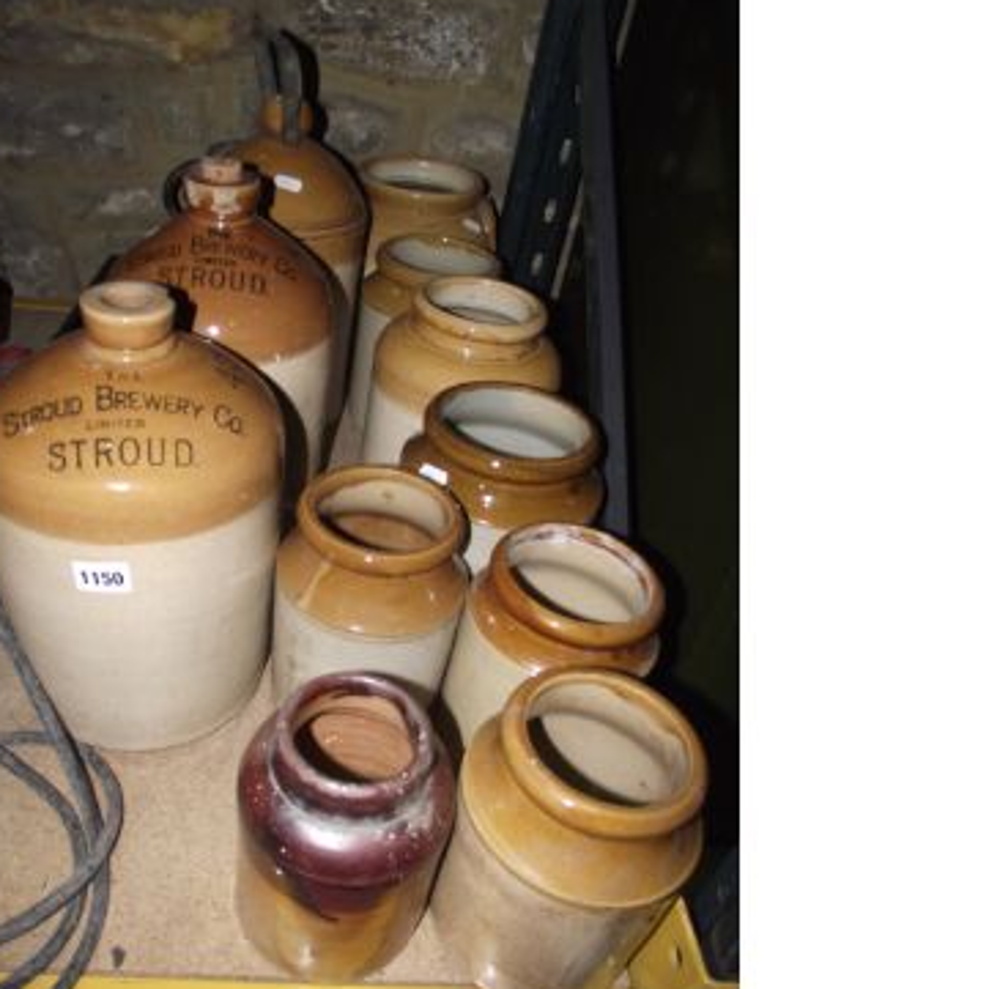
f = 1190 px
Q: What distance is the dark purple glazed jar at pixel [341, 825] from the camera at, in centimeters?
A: 61.1 centimeters
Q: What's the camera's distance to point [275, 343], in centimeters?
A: 86.2 centimeters
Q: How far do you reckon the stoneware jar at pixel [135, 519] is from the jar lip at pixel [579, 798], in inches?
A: 11.5 inches
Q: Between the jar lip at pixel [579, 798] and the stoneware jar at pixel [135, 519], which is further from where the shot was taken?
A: the stoneware jar
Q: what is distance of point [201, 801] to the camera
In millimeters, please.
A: 823 millimeters
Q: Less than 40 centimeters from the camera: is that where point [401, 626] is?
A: no
